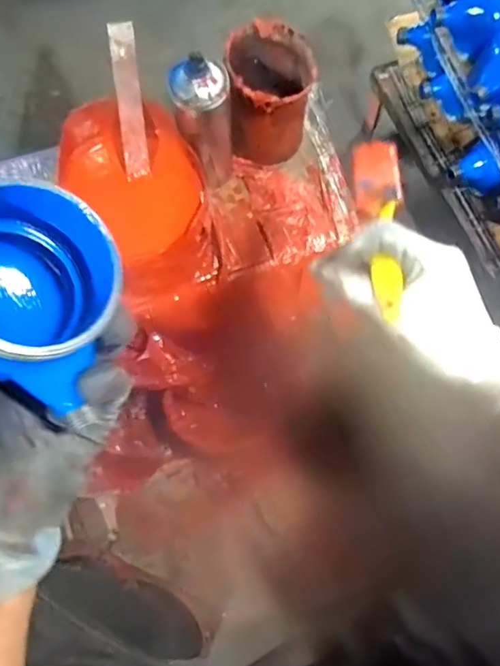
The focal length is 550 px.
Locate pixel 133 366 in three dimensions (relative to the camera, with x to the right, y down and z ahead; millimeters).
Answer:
(-141, 41, 658)

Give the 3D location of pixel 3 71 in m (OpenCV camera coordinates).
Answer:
(-0.465, -0.494, 1.036)

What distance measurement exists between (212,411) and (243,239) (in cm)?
26.6

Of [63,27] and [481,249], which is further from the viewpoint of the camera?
[63,27]

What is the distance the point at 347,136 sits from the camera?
1.039 meters

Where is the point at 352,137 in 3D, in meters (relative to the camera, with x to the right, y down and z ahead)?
(0.191, -0.365, 1.029)

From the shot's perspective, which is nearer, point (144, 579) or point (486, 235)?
point (144, 579)

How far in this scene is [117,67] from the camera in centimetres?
55.1

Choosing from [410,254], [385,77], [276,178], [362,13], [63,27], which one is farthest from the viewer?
[362,13]

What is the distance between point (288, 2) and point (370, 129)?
46.1 cm

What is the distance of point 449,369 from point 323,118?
0.512 metres

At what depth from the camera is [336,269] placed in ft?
1.299

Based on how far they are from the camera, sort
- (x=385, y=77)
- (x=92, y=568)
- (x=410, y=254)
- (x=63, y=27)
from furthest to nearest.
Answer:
1. (x=63, y=27)
2. (x=385, y=77)
3. (x=92, y=568)
4. (x=410, y=254)

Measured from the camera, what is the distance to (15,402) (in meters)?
0.283

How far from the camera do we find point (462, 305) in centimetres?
38.7

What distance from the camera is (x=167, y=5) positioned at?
43.10 inches

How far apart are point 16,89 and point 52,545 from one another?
98.4cm

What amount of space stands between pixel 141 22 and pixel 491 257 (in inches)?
31.75

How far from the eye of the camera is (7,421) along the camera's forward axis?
27.9cm

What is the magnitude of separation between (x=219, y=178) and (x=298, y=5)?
2.610 feet

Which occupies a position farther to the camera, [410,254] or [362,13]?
[362,13]

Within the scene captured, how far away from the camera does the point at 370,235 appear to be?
38.6 centimetres

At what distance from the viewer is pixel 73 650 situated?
37.8cm
